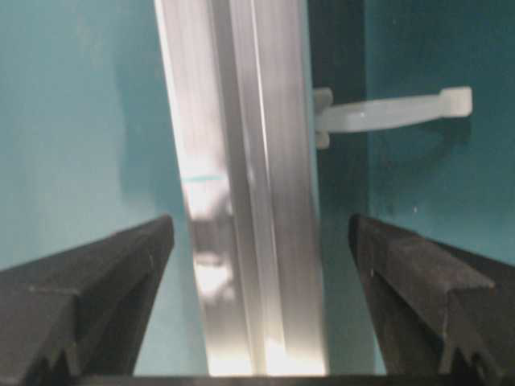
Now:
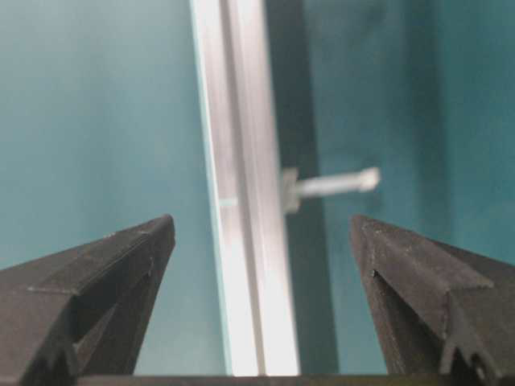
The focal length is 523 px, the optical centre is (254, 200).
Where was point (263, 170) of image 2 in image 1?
[280, 113]
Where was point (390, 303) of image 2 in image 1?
on the gripper
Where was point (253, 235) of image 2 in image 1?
[257, 232]
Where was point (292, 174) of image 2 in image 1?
[324, 89]
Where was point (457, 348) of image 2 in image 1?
on the gripper
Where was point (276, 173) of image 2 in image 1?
[306, 120]
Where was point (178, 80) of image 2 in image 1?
out of view
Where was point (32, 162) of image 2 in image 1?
out of view
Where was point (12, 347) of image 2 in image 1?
on the gripper
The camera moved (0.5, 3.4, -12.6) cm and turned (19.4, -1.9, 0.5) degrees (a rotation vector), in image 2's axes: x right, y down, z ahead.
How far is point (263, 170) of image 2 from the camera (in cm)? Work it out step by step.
Match in image 1: (280, 113)
Lens distortion: small
With the camera's turn undone = (280, 113) rotated by (-19.4, 1.9, -0.5) degrees = (298, 292)
Shift in y = 292 − 170 = 122 px
Pixels from centre = 292 − 200 = 92 px
Depth = (focal length × move down − pixels from centre × move ahead) / shift = (523 × 3.4 − 92 × (-12.6)) / 122 = (1778.2 − (-1159.2)) / 122 = 2937.4 / 122 = 24.1 cm
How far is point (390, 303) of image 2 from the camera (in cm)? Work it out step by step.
Match in image 1: it moves with the camera, so can't triangulate
Estimated depth ≈ 12.7 cm
